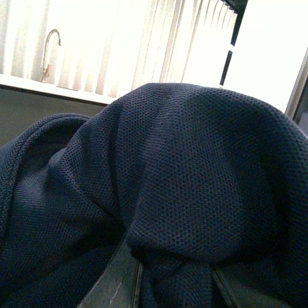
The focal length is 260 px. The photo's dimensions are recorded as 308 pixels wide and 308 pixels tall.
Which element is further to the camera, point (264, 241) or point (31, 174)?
point (31, 174)

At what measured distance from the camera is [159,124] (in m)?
0.072

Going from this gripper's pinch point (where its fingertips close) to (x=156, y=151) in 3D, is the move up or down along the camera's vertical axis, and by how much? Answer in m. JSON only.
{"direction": "up", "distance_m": 0.024}

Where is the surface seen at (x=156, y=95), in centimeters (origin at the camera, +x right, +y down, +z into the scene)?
(0.1, -1.8, 7.8)

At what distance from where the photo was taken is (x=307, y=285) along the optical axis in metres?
0.065

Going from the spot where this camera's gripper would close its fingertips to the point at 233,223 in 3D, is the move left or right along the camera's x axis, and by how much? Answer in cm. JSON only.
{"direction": "right", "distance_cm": 1.9}

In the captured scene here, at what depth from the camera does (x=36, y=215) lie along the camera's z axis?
8.2 centimetres

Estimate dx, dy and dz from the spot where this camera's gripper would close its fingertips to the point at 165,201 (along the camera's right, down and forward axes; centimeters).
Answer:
(0.2, -1.2, -3.6)

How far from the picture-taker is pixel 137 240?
0.064 metres

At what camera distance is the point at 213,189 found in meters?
0.066

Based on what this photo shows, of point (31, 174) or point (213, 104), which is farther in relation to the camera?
point (31, 174)

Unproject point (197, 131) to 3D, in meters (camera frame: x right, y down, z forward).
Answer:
(0.011, -0.006, 0.068)

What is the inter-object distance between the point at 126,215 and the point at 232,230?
30 millimetres

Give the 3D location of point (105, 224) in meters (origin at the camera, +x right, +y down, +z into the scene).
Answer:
(-0.016, 0.023, 0.084)

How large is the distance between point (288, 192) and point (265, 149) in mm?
12

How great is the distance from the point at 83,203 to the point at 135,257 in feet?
0.083

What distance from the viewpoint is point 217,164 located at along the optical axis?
0.067 metres

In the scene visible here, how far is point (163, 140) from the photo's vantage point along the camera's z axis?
0.067 meters

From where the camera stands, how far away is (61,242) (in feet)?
0.270

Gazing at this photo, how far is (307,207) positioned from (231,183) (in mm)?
18

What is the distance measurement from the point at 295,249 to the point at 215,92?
0.045 m

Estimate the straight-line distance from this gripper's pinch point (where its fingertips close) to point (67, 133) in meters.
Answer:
0.049

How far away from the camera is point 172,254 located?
0.212ft

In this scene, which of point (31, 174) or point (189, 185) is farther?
point (31, 174)

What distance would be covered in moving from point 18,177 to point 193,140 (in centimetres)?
6.5
